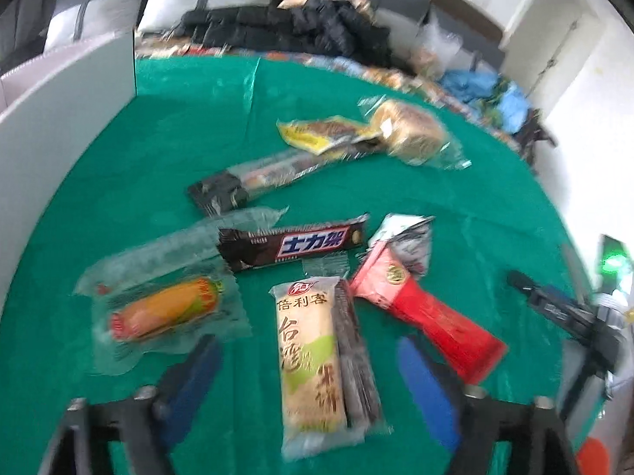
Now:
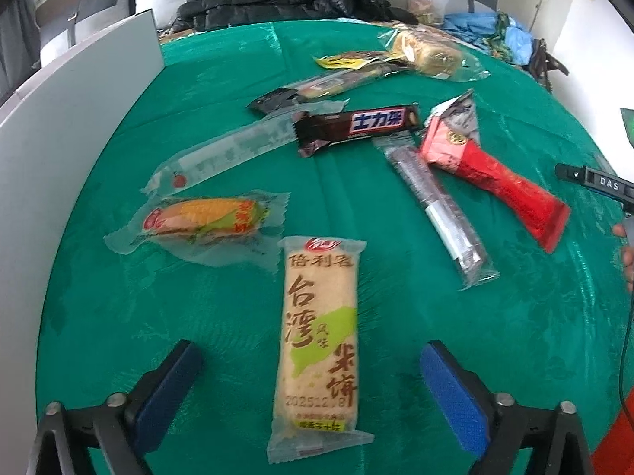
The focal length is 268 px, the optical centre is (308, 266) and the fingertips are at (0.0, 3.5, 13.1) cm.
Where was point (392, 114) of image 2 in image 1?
[331, 235]
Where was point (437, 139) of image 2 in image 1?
[374, 270]
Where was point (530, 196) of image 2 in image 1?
[460, 342]
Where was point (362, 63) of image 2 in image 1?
[326, 146]
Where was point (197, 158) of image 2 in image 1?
[120, 267]
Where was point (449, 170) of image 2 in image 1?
[379, 306]
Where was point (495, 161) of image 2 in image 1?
[432, 303]
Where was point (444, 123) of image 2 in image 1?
[389, 250]
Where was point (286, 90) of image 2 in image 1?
[231, 177]
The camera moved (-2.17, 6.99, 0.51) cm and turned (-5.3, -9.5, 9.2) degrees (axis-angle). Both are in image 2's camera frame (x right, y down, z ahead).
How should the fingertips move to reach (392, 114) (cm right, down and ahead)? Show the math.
In image 1: (331, 235)
Lens distortion: too large to triangulate
Depth by eye ≈ 16.6 cm
Right of the camera ≈ 6.2 cm
Down from the camera ≈ -11.2 cm
From the fingertips = (right, down, depth) − fingertips = (6.2, -11.2, 16.6) − (0.0, 3.5, 13.1) = (6.2, -14.7, 3.5) cm
Between the fingers? no
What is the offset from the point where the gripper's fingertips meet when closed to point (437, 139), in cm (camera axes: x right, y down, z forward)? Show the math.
In image 1: (374, 270)
Lens distortion: too large to triangulate
Depth by eye ≈ 15.8 cm
Right of the camera ≈ 9.1 cm
Down from the camera ≈ -9.0 cm
From the fingertips = (right, down, depth) − fingertips = (9.1, -9.0, 15.8) − (0.0, 3.5, 13.1) = (9.1, -12.5, 2.7) cm
Between the fingers? no
